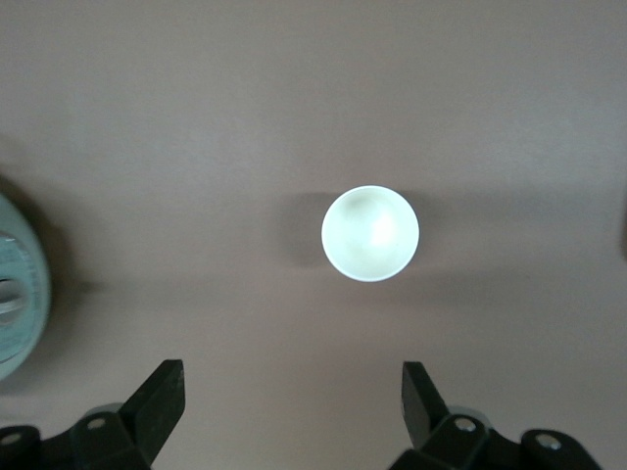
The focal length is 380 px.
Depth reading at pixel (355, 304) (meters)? about 0.399 m
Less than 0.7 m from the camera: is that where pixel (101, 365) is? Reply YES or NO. YES
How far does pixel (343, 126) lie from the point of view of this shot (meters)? about 0.371 m
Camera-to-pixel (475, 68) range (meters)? about 0.357 m
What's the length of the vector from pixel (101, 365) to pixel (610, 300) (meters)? about 0.552 m
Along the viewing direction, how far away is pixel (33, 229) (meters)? about 0.401 m
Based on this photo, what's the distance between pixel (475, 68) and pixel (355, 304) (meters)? about 0.259 m
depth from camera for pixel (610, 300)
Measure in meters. about 0.387 m
